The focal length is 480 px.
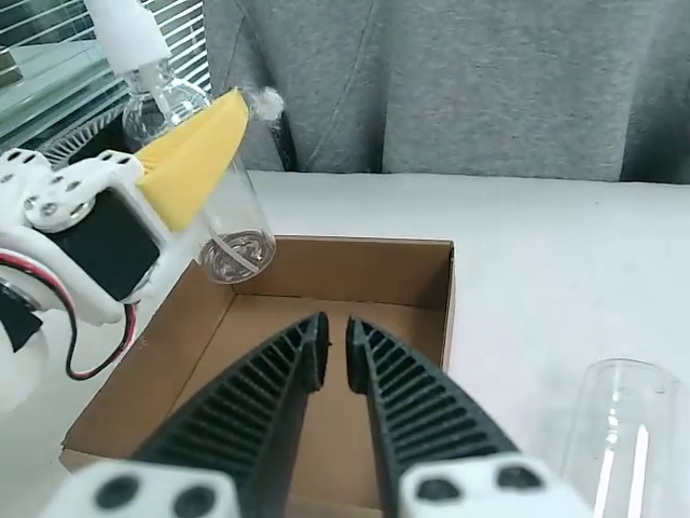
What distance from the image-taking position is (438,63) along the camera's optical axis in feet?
1.385

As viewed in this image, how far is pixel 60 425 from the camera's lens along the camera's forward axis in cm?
32.2

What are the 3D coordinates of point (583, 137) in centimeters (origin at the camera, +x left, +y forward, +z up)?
(-20.4, 43.2, 10.7)

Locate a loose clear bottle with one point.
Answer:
[622, 432]

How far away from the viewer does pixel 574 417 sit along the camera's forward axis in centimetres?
28.4

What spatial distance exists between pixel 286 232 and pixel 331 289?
113mm

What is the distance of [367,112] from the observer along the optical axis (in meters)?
0.492

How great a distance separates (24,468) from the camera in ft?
0.983

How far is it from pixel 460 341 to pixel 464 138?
0.213 m

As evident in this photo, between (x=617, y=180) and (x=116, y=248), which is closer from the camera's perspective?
(x=116, y=248)

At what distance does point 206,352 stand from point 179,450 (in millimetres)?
288

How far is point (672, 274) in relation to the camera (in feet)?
1.192

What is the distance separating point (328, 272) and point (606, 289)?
0.678ft

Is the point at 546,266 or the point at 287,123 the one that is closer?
the point at 546,266

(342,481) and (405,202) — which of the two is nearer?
(342,481)

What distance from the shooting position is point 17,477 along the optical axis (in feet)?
0.967

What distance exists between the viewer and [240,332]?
0.368 metres

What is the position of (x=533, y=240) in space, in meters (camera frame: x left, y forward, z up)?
(-0.152, 0.413, 0.016)
